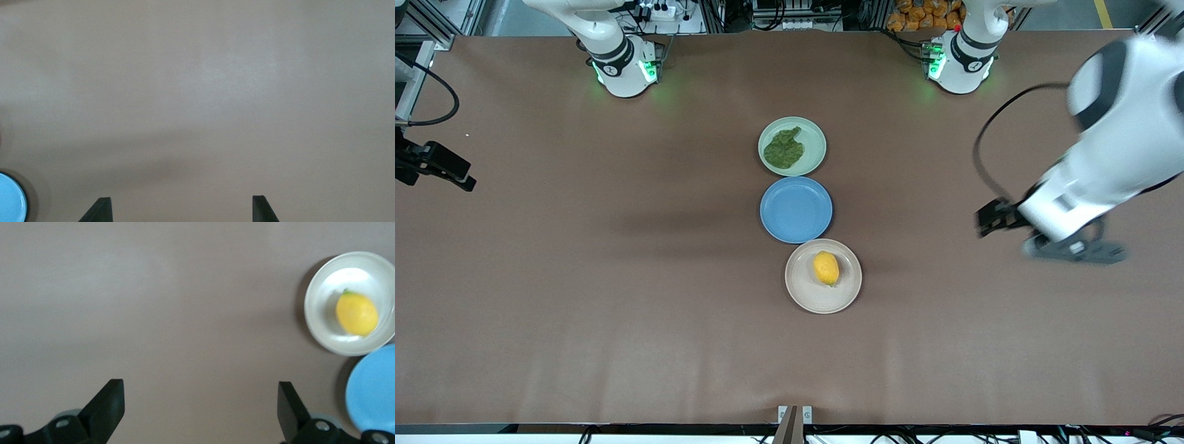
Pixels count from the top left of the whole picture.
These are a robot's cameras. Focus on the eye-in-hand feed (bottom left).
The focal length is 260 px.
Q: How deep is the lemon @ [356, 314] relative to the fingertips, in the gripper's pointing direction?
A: Approx. 29.7 cm
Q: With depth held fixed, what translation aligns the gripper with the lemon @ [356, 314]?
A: Right by 25.6 cm, then up by 0.3 cm
